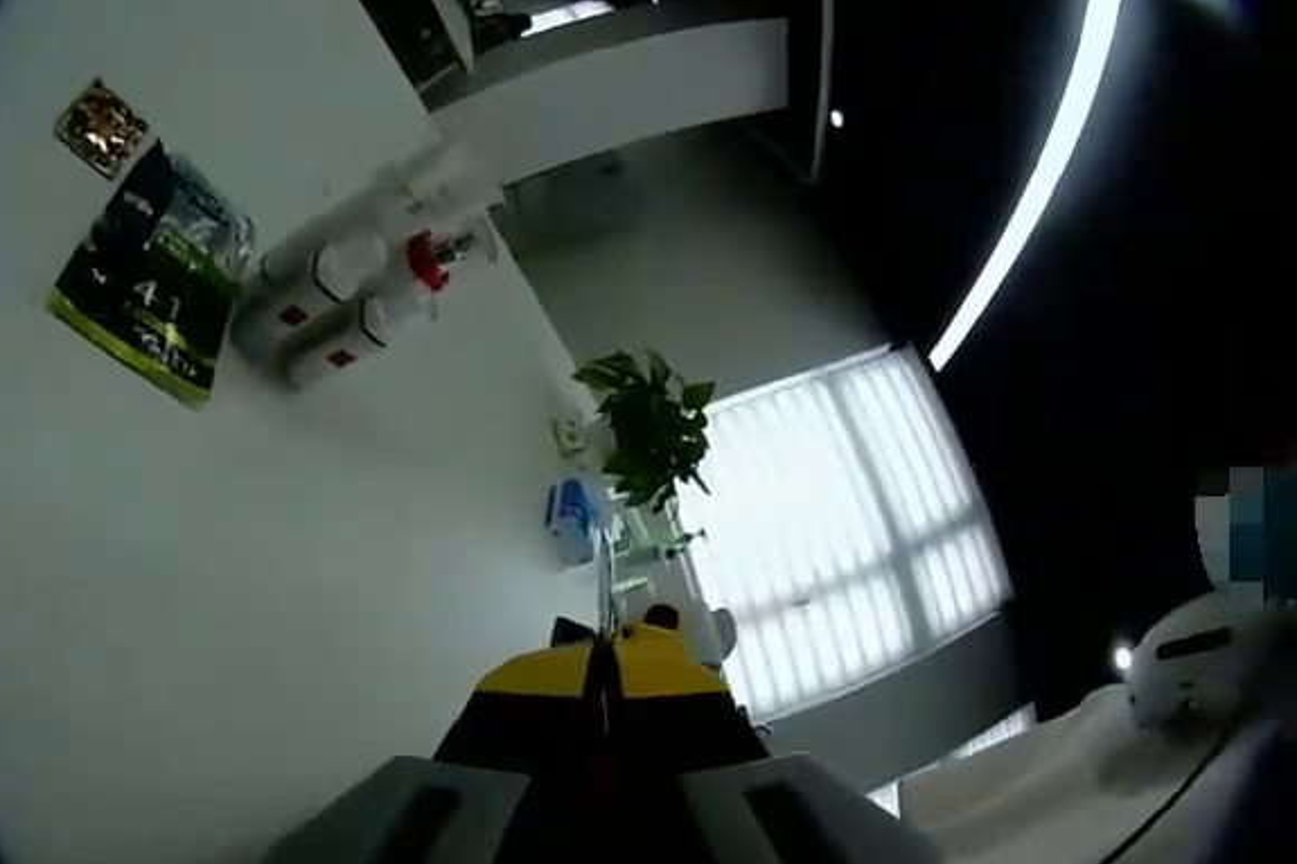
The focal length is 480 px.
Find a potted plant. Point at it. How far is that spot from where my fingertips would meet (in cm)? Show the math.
Where the fingertips would meet: at (587, 609), depth ≈ 12.4 cm
Potted plant: at (653, 411), depth ≈ 107.2 cm
Forward = object depth - fingertip depth = 107.2 - 12.4 = 94.8 cm
Right of the fingertips ≈ 13.0 cm
Down from the fingertips ≈ -8.2 cm
Distance = sqrt(forward^2 + right^2 + down^2) = sqrt(94.8^2 + 13.0^2 + (-8.2)^2) = 96.0 cm
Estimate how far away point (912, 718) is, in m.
1.75
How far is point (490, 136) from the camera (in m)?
2.30
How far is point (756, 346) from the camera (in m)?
2.65
